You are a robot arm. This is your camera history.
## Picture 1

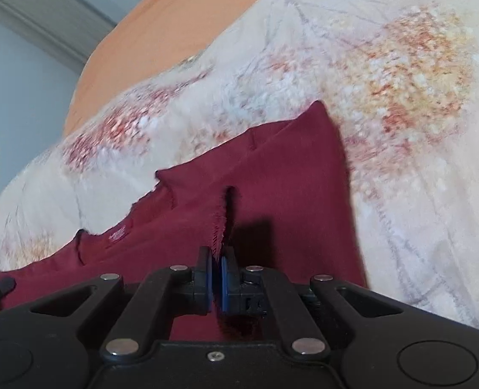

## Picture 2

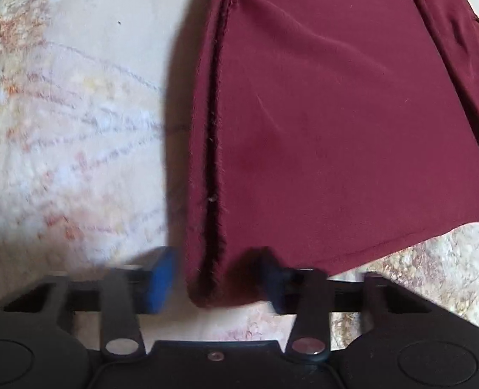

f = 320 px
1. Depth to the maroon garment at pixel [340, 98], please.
22.6 centimetres
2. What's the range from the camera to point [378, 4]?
27.9 centimetres
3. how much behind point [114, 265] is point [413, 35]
13.6 centimetres
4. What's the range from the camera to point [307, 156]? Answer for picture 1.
20.8 centimetres
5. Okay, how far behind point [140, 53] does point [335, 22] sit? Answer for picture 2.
6.9 centimetres
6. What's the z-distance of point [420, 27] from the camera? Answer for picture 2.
30.1 centimetres
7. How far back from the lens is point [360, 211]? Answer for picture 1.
18.8 centimetres
